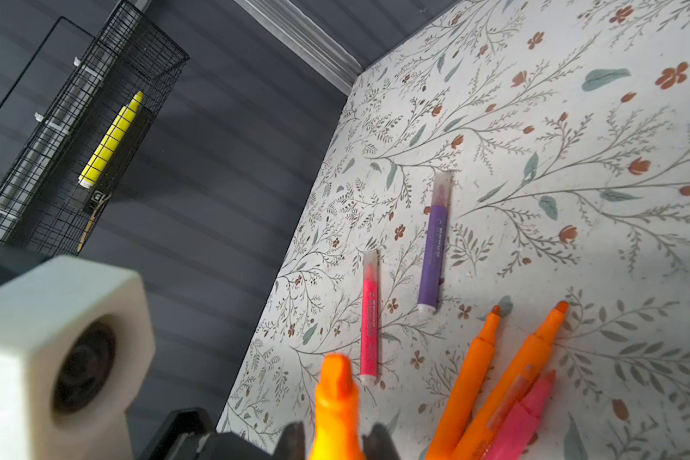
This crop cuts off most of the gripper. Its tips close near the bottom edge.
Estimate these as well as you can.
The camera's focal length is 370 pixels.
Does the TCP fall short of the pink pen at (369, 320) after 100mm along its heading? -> Yes.
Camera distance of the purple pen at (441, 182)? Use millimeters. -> 357mm.
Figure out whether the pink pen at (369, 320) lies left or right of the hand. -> Right.
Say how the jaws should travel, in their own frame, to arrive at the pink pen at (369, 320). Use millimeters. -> Right by 25mm / down by 135mm / forward by 221mm.
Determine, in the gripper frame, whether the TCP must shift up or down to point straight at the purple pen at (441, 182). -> Down.
